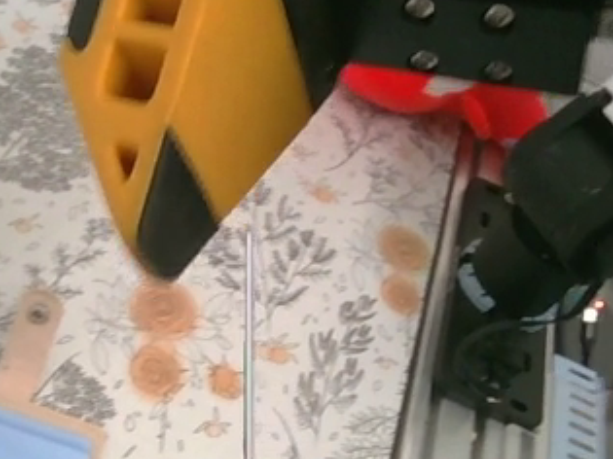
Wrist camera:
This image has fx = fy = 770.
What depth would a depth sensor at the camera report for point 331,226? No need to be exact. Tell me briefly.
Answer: Measured from the camera, point 331,226 is 52 centimeters away.
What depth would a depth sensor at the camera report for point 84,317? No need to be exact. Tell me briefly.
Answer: Measured from the camera, point 84,317 is 41 centimeters away.
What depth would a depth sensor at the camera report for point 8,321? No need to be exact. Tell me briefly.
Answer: Measured from the camera, point 8,321 is 39 centimeters away.
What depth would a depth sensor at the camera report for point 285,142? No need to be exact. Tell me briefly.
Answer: Measured from the camera, point 285,142 is 16 centimeters away.
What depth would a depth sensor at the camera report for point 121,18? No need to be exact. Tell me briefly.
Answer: Measured from the camera, point 121,18 is 12 centimeters away.
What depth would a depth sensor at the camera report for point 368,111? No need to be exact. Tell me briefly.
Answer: Measured from the camera, point 368,111 is 62 centimeters away.
